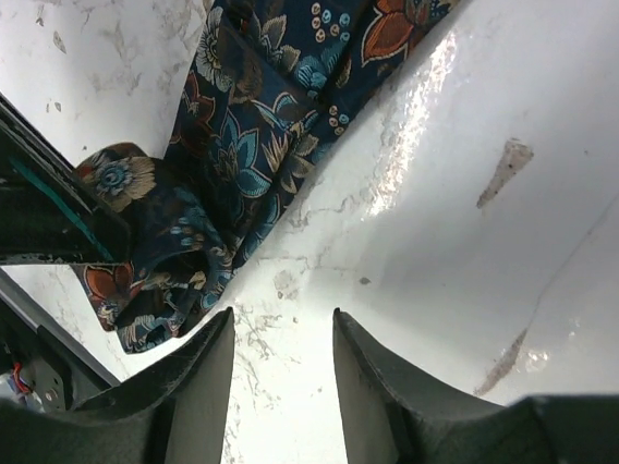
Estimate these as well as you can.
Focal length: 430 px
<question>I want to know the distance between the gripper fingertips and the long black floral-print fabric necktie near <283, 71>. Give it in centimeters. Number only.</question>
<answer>8.1</answer>
